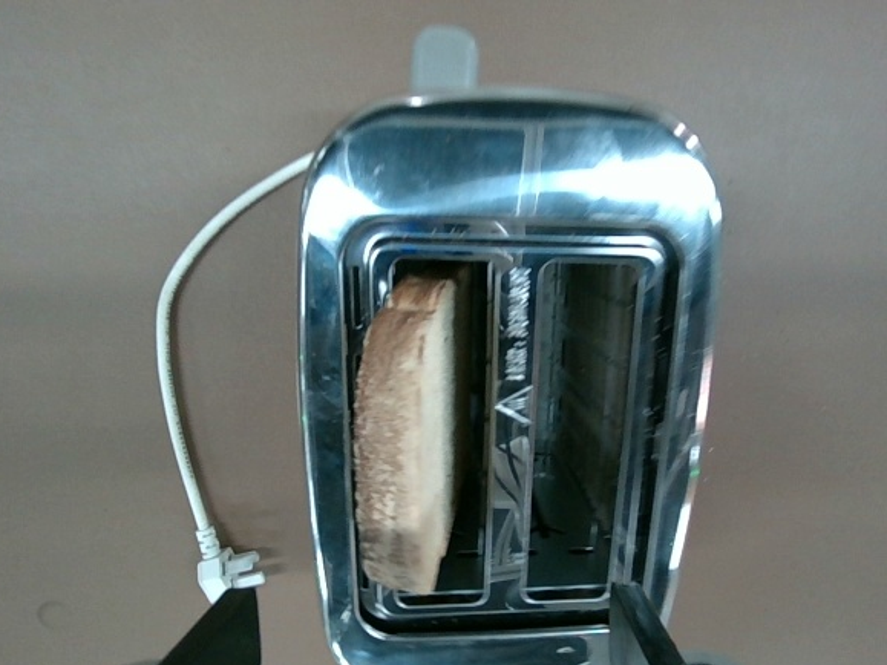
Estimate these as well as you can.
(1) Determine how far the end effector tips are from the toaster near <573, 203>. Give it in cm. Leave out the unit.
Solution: 13.1
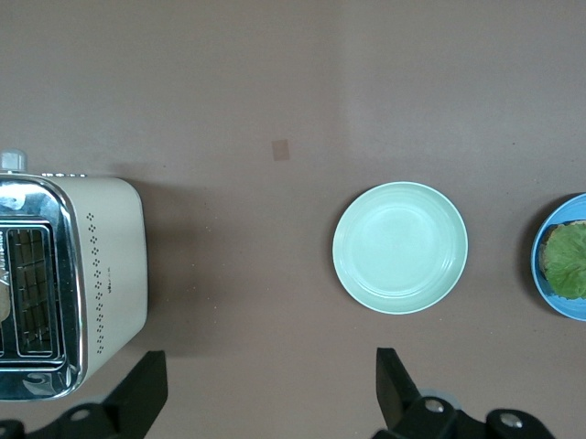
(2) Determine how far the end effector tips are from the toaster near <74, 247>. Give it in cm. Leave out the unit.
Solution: 30.2
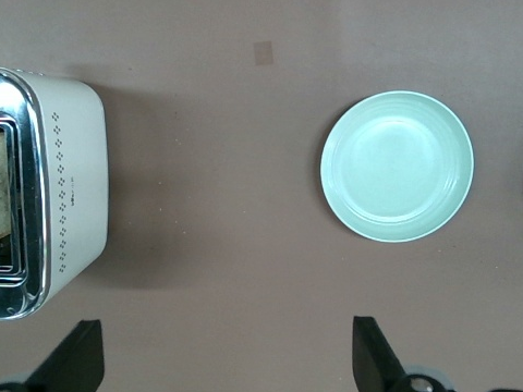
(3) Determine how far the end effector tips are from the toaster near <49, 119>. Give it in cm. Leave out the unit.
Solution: 33.0
